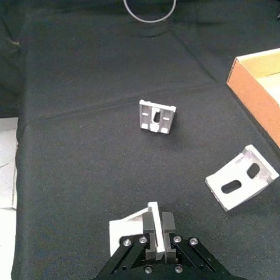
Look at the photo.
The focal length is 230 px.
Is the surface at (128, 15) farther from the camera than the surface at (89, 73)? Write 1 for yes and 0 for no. 1
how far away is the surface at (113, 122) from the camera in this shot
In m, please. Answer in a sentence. It's 0.27 meters away.
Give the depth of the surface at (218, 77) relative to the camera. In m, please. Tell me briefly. Roughly 0.32 meters.
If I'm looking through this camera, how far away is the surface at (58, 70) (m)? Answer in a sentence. It's 0.32 meters away.
